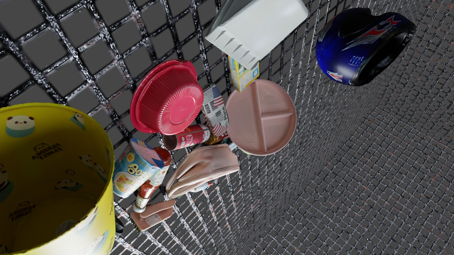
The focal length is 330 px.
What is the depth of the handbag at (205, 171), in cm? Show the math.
Opposite edges: (165, 187), (237, 156)
True span ≈ 23.7 cm
Span in pixels = sqrt((237 - 165)^2 + (187 - 156)^2) = 78 px
Distance from the camera = focal length * true span / span in pixels = 330 * 23.7 / 78 = 100.3 cm
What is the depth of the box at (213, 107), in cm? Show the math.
Opposite edges: (206, 84), (222, 136)
True span ≈ 14.6 cm
Span in pixels = sqrt((222 - 206)^2 + (136 - 84)^2) = 54 px
Distance from the camera = focal length * true span / span in pixels = 330 * 14.6 / 54 = 89.2 cm
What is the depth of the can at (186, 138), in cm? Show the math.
Opposite edges: (163, 143), (209, 130)
True span ≈ 12.8 cm
Span in pixels = sqrt((209 - 163)^2 + (143 - 130)^2) = 48 px
Distance from the camera = focal length * true span / span in pixels = 330 * 12.8 / 48 = 88.0 cm
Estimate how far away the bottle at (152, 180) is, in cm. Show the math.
Opposite edges: (165, 148), (141, 212)
True span ≈ 17.8 cm
Span in pixels = sqrt((165 - 141)^2 + (212 - 148)^2) = 68 px
Distance from the camera = focal length * true span / span in pixels = 330 * 17.8 / 68 = 86.4 cm
